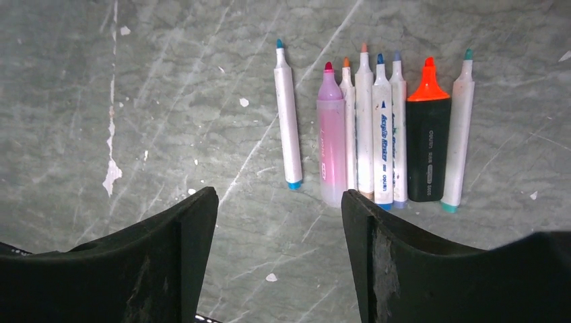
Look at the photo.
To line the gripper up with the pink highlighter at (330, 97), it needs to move 3 centimetres right.
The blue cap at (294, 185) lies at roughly 23 centimetres from the camera.
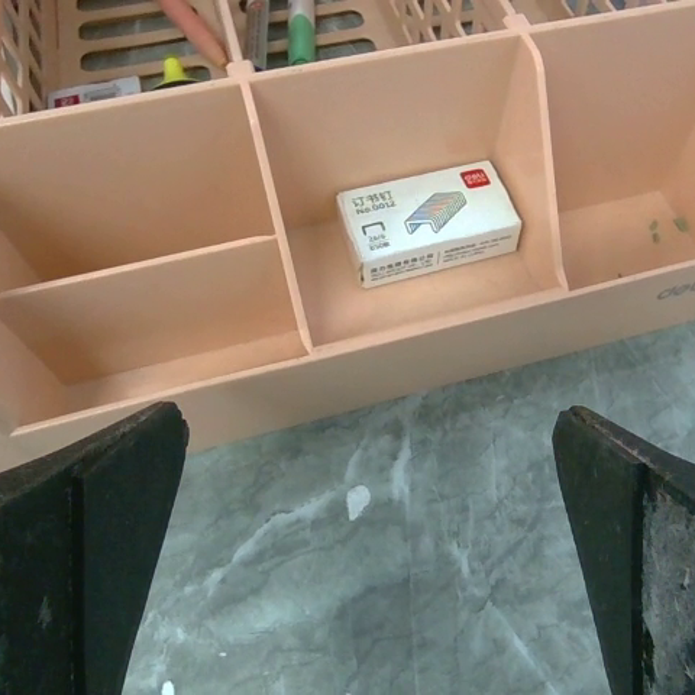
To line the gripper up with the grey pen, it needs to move 6 centimetres left.
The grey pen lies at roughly 29 centimetres from the camera.
